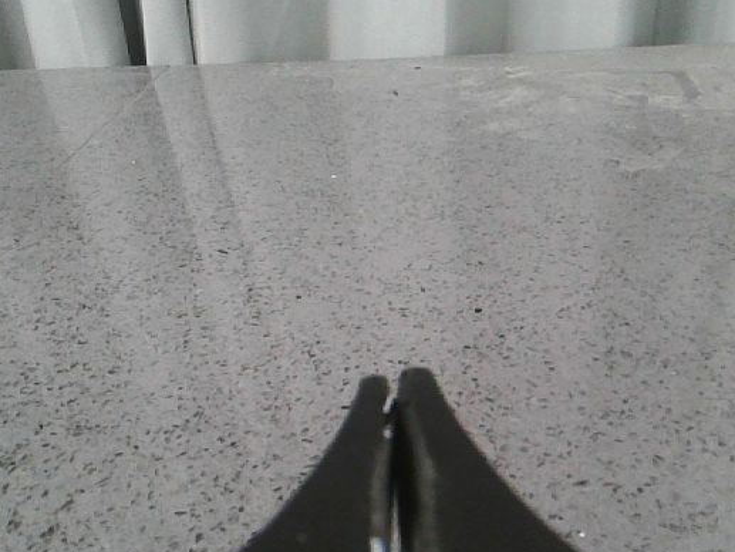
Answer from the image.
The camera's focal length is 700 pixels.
- Range to point (260, 527)? (Unit: meters) Reply in plain English.
- That's 0.196 m.
- Estimate the camera's range to point (587, 502). (Unit: meters) Reply in plain English.
- About 0.196 m from the camera.
- Camera distance of point (673, 308)? (Unit: meters) Reply in plain English.
- 0.272 m.
- how much deeper in the frame is point (707, 32) than point (670, 205)
(Unit: meters) Reply in plain English.
- Roughly 0.276 m.
- What's the straight distance from point (707, 32) over to point (673, 308)? (Unit: meters) Reply in plain English.
- Roughly 0.467 m.
- what depth is point (310, 182) at
(Unit: meters) Reply in plain English.
- Roughly 0.398 m from the viewpoint.
- distance camera point (646, 545)
(Unit: meters) Reply in plain English.
- It's roughly 0.183 m from the lens.
